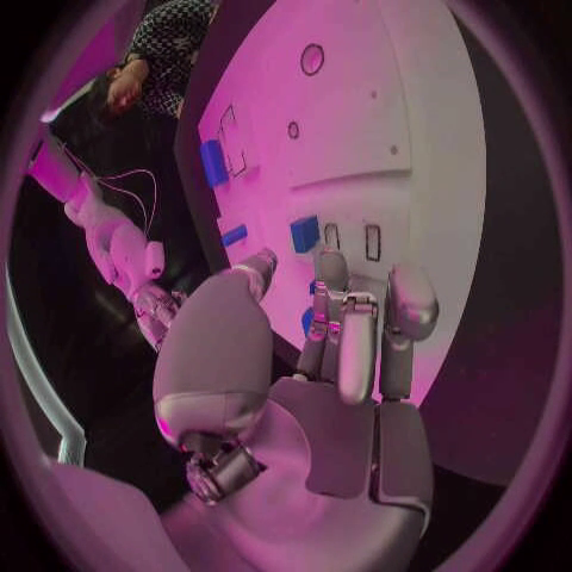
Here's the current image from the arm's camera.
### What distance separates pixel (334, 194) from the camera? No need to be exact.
12 cm

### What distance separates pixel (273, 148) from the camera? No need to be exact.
14 cm

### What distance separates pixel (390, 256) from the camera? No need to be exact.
11 cm

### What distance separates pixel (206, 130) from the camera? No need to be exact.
22 cm

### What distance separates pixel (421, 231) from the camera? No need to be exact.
9 cm

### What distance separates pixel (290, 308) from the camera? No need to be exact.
27 cm

